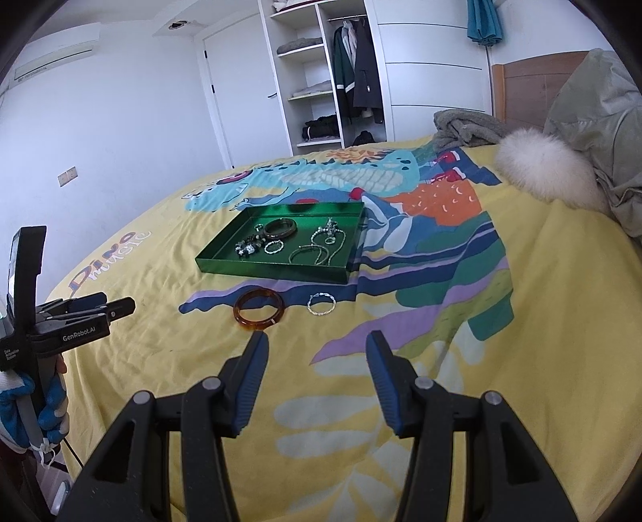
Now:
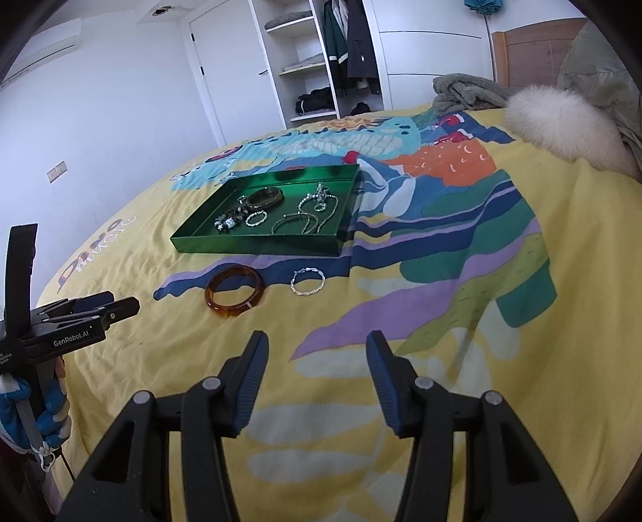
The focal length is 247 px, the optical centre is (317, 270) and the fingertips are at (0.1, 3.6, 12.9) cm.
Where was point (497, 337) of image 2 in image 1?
[467, 348]
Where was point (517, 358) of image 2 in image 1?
[482, 362]
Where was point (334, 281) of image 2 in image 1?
[343, 304]
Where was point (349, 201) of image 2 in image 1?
[355, 236]
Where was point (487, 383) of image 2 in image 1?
[459, 381]
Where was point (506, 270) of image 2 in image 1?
[477, 298]
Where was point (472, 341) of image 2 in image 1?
[448, 350]
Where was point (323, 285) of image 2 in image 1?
[334, 307]
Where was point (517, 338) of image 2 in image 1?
[482, 348]
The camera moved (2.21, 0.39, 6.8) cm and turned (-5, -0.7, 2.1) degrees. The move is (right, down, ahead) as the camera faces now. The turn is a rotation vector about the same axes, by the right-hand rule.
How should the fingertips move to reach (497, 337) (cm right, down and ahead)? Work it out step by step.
In image 1: (467, 348)
Lens distortion: too large to triangulate
Depth ≈ 14.4 cm
Right of the camera ≈ 13.5 cm
Down from the camera ≈ 5.1 cm
Offset = (right, down, depth) - fingertips = (13.5, 5.1, 14.4) - (0.1, 3.6, 12.9) = (13.4, 1.5, 1.5) cm
Between the fingers? no
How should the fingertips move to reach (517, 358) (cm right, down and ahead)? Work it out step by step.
In image 1: (482, 362)
Lens distortion: too large to triangulate
Depth ≈ 12.2 cm
Right of the camera ≈ 14.1 cm
Down from the camera ≈ 6.2 cm
Offset = (right, down, depth) - fingertips = (14.1, 6.2, 12.2) - (0.1, 3.6, 12.9) = (14.0, 2.6, -0.7) cm
Between the fingers? no
